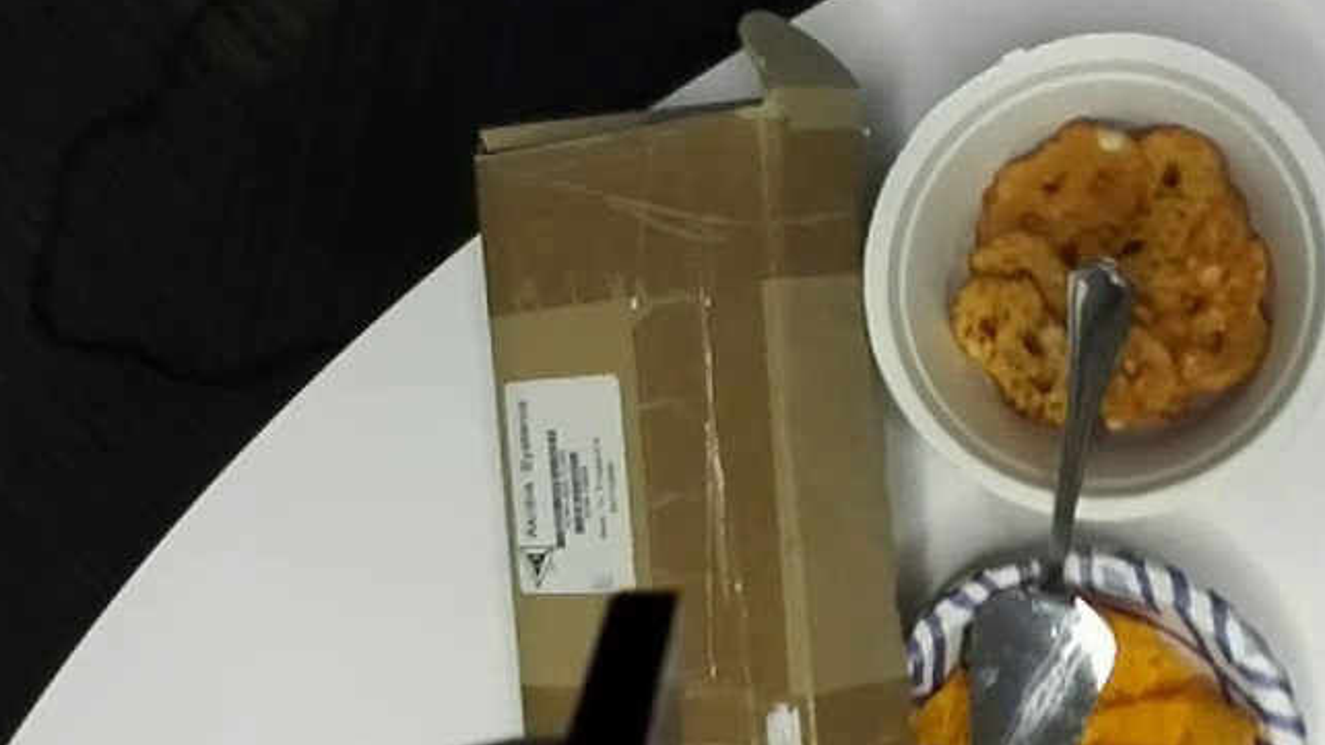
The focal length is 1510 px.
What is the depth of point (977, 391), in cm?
53.0
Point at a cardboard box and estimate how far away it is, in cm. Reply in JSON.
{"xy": [669, 217], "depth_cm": 51.5}
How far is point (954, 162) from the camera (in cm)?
51.2
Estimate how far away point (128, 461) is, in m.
1.606
